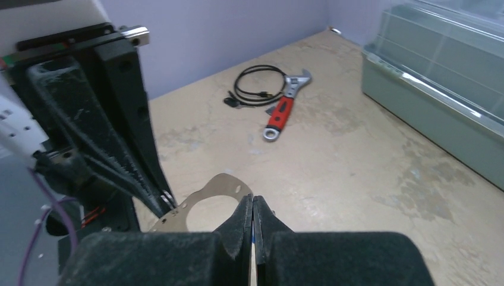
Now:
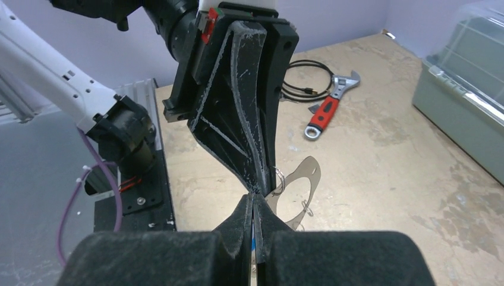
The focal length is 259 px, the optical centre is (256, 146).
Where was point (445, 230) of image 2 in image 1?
[404, 205]
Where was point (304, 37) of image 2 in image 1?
[254, 44]
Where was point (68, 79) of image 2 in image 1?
[4, 118]
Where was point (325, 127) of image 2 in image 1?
[283, 126]
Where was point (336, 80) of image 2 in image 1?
[288, 80]
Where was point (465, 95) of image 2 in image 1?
[401, 75]
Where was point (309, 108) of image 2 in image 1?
[266, 111]
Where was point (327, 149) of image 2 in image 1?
[286, 147]
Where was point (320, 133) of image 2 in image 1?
[279, 133]
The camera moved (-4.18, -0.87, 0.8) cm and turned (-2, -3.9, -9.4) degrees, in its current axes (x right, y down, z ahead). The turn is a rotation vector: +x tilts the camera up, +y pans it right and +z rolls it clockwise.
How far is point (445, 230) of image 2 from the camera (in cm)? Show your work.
Same point in image 1: (404, 205)
Lens distortion: small
Without the rotation = (404, 205) rotated by (2, 3.9, 9.4) degrees = (415, 223)
Parallax in x = 415 - 445 = -30 px
Pixels from centre = 415 - 256 = 159 px
Depth = (focal length * move right - pixels from centre * move ahead) / parallax = (259 * (-4.18) - 159 * 0.8) / (-30) = (-1082.62 - 127.2) / (-30) = -1209.82 / (-30) = 40.3 cm
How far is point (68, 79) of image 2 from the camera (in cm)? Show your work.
Same point in image 1: (4, 118)
Lens distortion: small
Without the rotation = (4, 118) rotated by (2, 3.9, 9.4) degrees = (43, 73)
Parallax in x = 43 - 68 = -25 px
Pixels from centre = 43 - 256 = -213 px
Depth = (focal length * move right - pixels from centre * move ahead) / parallax = (259 * (-4.18) - (-213) * 0.8) / (-25) = (-1082.62 - (-170.4)) / (-25) = -912.22 / (-25) = 36.5 cm
